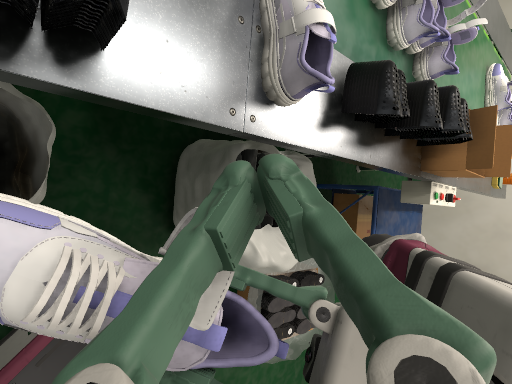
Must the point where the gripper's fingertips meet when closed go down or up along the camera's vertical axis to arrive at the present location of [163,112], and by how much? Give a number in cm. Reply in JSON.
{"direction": "up", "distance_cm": 8.9}

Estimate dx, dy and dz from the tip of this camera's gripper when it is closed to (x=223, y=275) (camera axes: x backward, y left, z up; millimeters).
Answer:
(5, 17, -40)

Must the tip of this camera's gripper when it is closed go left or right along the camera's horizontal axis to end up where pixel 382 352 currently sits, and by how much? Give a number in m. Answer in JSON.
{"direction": "right", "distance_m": 0.020}

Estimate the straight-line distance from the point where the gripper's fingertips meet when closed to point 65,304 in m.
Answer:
0.107

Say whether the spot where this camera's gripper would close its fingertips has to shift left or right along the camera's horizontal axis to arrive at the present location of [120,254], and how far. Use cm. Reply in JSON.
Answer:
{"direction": "left", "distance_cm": 7.7}

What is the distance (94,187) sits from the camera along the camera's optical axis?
1029mm

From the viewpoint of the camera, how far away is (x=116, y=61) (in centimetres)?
31.0

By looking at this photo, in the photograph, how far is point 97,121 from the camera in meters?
1.026

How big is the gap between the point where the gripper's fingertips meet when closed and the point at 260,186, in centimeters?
1.1

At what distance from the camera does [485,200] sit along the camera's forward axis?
90.51 inches

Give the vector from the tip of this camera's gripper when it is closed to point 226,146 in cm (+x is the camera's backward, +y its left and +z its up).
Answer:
(-79.7, 9.5, 13.8)

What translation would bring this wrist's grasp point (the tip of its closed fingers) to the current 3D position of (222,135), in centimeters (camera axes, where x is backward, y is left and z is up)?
(-123.2, 15.6, 25.5)

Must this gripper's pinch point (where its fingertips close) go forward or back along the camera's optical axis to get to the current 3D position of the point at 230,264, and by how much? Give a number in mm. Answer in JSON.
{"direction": "back", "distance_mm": 28}

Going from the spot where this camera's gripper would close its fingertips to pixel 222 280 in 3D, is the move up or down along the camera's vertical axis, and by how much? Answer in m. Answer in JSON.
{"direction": "down", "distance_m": 0.042}

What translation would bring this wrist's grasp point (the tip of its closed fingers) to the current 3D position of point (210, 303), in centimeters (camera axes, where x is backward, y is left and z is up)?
(1.0, 2.2, -5.1)

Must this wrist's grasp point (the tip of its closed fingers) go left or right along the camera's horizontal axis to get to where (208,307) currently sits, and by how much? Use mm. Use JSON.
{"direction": "left", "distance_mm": 23}

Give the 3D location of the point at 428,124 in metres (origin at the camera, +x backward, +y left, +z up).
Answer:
(-0.593, -0.342, 0.134)

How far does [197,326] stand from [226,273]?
24 millimetres
